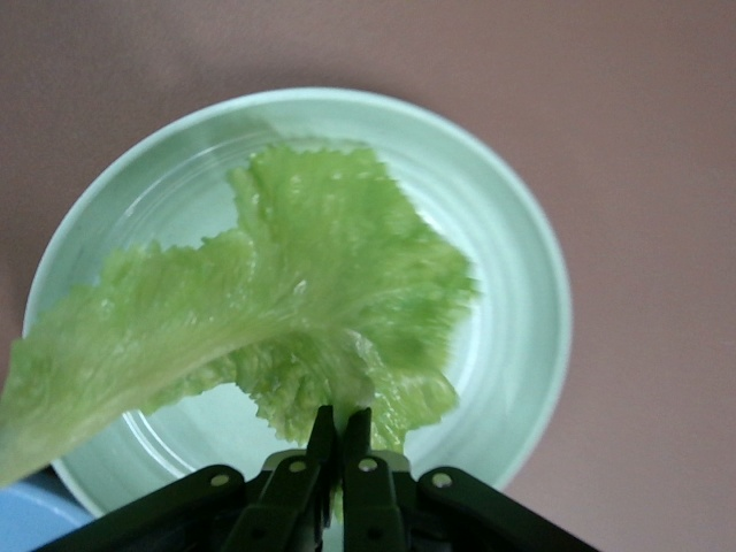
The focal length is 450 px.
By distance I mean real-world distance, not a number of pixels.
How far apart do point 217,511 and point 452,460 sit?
5.06 inches

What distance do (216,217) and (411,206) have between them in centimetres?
7.0

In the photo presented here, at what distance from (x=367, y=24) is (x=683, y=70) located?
141mm

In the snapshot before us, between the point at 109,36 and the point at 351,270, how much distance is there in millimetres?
111

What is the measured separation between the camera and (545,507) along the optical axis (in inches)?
9.72

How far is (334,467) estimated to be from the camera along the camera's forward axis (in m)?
0.13

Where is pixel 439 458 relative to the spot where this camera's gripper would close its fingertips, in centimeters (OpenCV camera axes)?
(4.2, 2.0, 4.2)

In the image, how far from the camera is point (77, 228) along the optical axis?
0.441 ft

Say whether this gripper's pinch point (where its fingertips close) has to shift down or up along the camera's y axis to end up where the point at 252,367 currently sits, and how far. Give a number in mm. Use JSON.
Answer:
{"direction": "up", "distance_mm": 32}

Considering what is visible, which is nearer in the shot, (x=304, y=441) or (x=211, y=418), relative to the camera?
(x=304, y=441)

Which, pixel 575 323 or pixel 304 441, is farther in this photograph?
pixel 575 323

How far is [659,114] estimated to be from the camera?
0.20m

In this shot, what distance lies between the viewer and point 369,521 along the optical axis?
0.291 feet

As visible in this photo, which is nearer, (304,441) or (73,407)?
(73,407)

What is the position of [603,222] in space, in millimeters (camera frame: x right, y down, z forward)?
(107, -27, 205)

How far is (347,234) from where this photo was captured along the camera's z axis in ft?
0.50

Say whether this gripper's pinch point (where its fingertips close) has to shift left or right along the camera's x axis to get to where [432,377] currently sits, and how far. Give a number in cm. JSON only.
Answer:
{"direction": "right", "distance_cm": 3.2}

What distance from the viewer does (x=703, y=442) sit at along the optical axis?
0.851 ft

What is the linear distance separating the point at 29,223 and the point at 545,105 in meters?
0.20

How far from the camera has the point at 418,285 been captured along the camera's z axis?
0.16 m

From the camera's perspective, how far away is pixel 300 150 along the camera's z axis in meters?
0.15

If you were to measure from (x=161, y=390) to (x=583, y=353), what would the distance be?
192 mm

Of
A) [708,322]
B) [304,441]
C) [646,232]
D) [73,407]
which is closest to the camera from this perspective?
[73,407]

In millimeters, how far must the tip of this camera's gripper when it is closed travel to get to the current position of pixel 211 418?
57

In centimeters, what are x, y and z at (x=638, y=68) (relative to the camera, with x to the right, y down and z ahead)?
(11.3, -9.0, 18.7)

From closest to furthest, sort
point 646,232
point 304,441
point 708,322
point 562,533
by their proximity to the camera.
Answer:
point 562,533, point 304,441, point 646,232, point 708,322

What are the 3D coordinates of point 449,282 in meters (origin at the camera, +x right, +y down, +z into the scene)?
(0.029, 0.000, 0.166)
